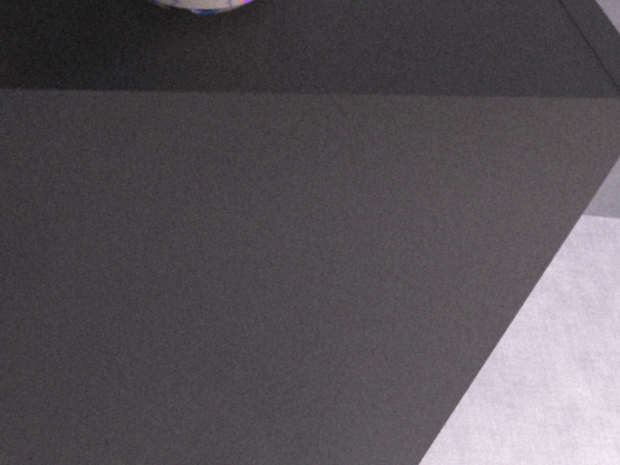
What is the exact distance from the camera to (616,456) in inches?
29.21

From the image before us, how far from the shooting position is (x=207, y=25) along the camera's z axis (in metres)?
0.27

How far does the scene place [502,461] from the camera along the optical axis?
0.72 meters

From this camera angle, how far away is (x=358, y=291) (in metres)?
0.35

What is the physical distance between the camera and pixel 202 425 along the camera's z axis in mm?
436

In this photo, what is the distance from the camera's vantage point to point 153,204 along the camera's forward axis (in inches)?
11.22

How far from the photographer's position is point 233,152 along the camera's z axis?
27.1 cm

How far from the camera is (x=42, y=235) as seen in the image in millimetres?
289

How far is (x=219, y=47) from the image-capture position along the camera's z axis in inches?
10.40
